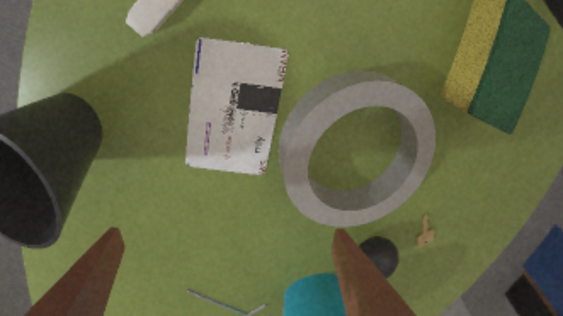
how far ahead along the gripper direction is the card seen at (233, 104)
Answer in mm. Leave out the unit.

68

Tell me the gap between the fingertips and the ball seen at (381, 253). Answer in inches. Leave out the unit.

5.6

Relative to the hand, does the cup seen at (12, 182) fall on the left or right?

left

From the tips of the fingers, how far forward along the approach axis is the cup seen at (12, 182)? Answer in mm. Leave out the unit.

16

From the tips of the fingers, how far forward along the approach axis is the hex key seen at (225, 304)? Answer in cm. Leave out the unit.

6.9

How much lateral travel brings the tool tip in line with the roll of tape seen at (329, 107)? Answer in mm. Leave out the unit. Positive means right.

55

